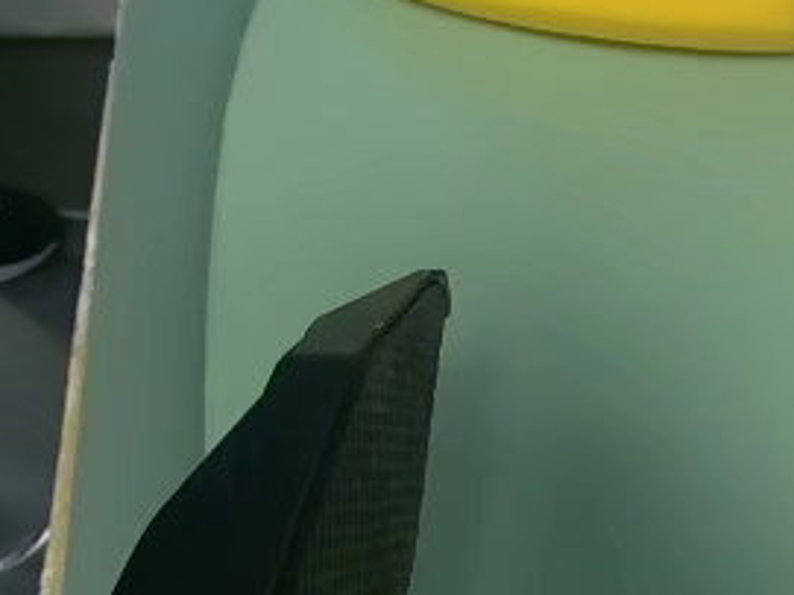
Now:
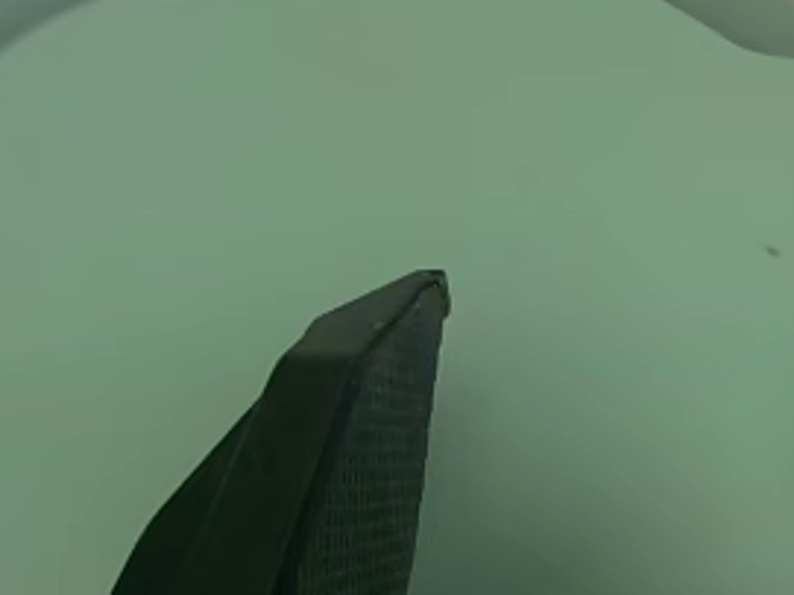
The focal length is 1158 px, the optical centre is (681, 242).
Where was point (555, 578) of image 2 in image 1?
[709, 491]
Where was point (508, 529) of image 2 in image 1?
[681, 434]
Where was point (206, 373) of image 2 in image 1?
[460, 213]
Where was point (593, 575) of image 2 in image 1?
[744, 500]
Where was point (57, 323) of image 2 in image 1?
[350, 131]
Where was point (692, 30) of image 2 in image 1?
out of view
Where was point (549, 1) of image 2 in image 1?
out of view
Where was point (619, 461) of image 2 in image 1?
out of view
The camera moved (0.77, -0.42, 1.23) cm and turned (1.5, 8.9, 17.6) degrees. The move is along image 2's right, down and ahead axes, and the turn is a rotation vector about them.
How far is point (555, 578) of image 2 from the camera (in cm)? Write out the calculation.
Match in image 1: (709, 491)
Lens distortion: small
With the camera's turn undone = (709, 491) rotated by (-1.5, -8.9, -17.6) degrees = (610, 531)
Disparity in x = 610 - 555 = 55 px
Pixels from centre = 610 - 681 = -71 px
Depth = (focal length * move right - pixels from centre * move ahead) / disparity = (1158 * 0.77 - (-71) * 1.23) / 55 = (891.66 - (-87.33)) / 55 = 978.99 / 55 = 17.8 cm
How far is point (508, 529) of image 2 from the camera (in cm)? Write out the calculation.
Match in image 1: (681, 434)
Lens distortion: small
With the camera's turn undone = (681, 434) rotated by (-1.5, -8.9, -17.6) degrees = (566, 485)
Disparity in x = 566 - 508 = 58 px
Pixels from centre = 566 - 681 = -115 px
Depth = (focal length * move right - pixels from centre * move ahead) / disparity = (1158 * 0.77 - (-115) * 1.23) / 58 = (891.66 - (-141.45)) / 58 = 1033.11 / 58 = 17.8 cm
